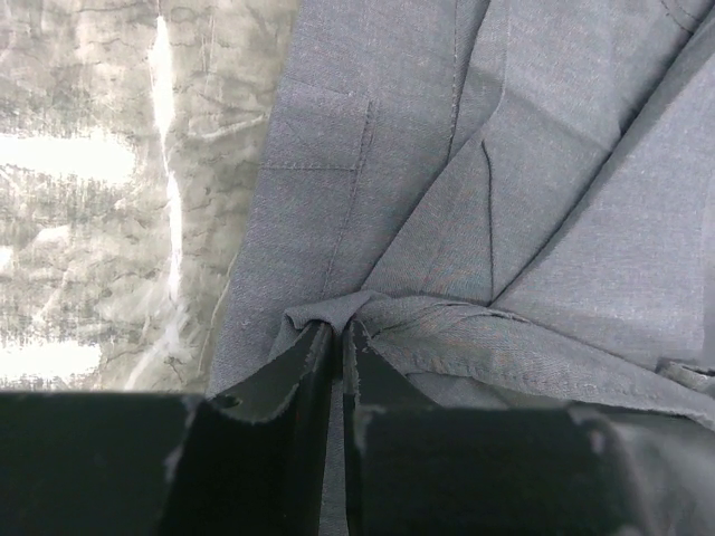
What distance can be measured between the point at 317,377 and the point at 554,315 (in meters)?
0.125

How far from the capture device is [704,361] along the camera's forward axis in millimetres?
209

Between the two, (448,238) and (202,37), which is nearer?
(202,37)

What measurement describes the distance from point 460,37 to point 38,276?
154 mm

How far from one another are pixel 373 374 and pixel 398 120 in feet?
0.305

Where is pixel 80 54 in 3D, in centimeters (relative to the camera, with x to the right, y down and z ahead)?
(-7.5, -5.9, 11.8)

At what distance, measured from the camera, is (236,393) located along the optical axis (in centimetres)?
8.0

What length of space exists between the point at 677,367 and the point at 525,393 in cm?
8.7

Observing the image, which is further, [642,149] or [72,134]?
[642,149]

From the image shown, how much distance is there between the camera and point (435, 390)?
0.548ft

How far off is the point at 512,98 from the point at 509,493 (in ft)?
0.513

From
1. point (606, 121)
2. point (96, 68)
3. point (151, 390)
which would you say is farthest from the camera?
point (606, 121)

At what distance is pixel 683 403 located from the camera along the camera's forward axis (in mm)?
184

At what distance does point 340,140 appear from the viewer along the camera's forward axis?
14.4cm

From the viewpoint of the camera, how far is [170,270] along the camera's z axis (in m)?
0.137

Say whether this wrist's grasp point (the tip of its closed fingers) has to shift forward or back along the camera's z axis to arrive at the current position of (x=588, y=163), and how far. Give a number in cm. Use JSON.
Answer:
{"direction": "forward", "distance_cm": 2.3}

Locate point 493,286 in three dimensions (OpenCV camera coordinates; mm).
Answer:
(53, 6, 167)

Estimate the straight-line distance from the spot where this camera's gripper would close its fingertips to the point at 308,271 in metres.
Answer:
0.020

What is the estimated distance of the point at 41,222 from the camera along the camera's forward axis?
0.403 ft

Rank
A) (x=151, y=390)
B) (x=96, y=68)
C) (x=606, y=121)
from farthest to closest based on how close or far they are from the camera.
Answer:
(x=606, y=121)
(x=151, y=390)
(x=96, y=68)

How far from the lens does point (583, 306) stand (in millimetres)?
180

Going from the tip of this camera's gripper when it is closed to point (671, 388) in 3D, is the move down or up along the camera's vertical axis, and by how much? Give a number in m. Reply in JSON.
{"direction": "down", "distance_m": 0.032}

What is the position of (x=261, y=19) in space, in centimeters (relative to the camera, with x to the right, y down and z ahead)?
(-2.9, -7.6, 13.2)

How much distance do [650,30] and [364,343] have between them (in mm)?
175

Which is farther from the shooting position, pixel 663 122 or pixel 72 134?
pixel 663 122

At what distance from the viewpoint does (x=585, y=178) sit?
17.4 cm

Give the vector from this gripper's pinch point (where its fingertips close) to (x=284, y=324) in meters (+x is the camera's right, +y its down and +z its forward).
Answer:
(-0.019, 0.001, 0.000)
